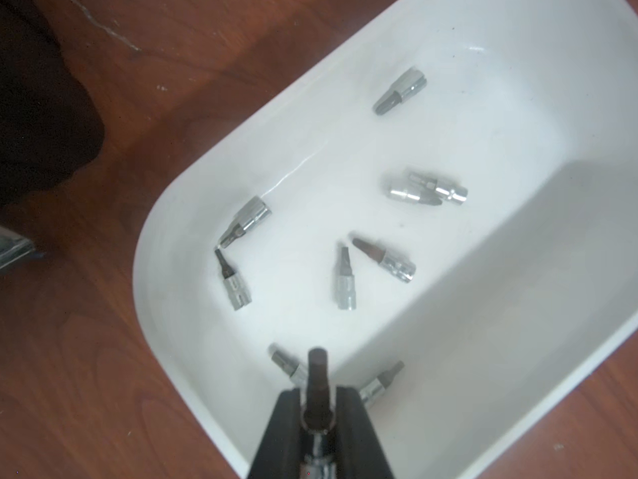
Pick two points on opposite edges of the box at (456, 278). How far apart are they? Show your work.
Physical span ≈ 16.5 cm
Edge pixels: (298, 79), (556, 404)
Apparent span = √((556 - 298)² + (404 - 79)²) = 415 px
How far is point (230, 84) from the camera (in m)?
0.21
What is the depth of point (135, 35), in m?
0.21
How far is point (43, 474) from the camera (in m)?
0.20
